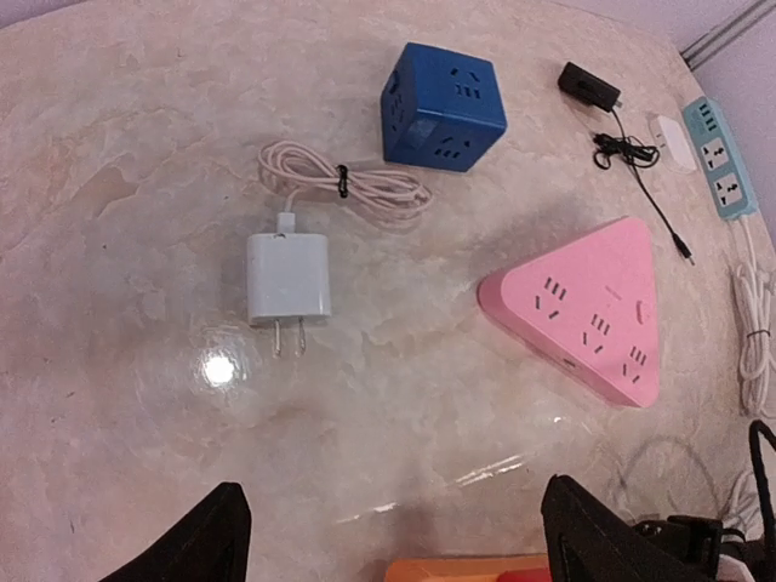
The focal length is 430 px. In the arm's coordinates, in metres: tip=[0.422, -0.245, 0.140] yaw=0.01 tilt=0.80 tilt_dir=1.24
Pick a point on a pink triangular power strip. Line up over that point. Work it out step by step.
Pink triangular power strip: pixel (580, 302)
Where the gripper would land: (315, 457)
Offset right in the picture ≈ 0.154 m
Offset up in the picture ≈ 0.084 m
Picture right, in the arm's axes = (cos(yaw), sin(yaw)) = (cos(0.01), sin(0.01)) = (1.000, 0.010)
Picture up, in the arm's axes = (-sin(yaw), cos(yaw)) = (-0.010, 1.000)
Move = offset right * picture right + offset up * picture up = 0.154 * (1.000, 0.010) + 0.084 * (-0.010, 1.000) = (0.153, 0.086) m
Target = tip + move = (0.422, -0.245) + (0.153, 0.086) = (0.575, -0.159) m
Length of the move = sqrt(0.153^2 + 0.086^2) = 0.176 m
Lined up before moving (within 0.02 m)? 0.176 >= 0.02, so no
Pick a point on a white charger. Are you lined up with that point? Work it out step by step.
White charger: pixel (286, 260)
Where the gripper would land: (315, 457)
Offset right in the picture ≈ -0.020 m
Offset up in the picture ≈ 0.097 m
Picture right, in the arm's axes = (cos(yaw), sin(yaw)) = (cos(0.01), sin(0.01)) = (1.000, 0.010)
Picture up, in the arm's axes = (-sin(yaw), cos(yaw)) = (-0.010, 1.000)
Move = offset right * picture right + offset up * picture up = -0.020 * (1.000, 0.010) + 0.097 * (-0.010, 1.000) = (-0.021, 0.097) m
Target = tip + move = (0.422, -0.245) + (-0.021, 0.097) = (0.401, -0.148) m
Length of the move = sqrt((-0.021)^2 + 0.097^2) = 0.099 m
Lined up (within 0.02 m)? 0.099 >= 0.02, so no
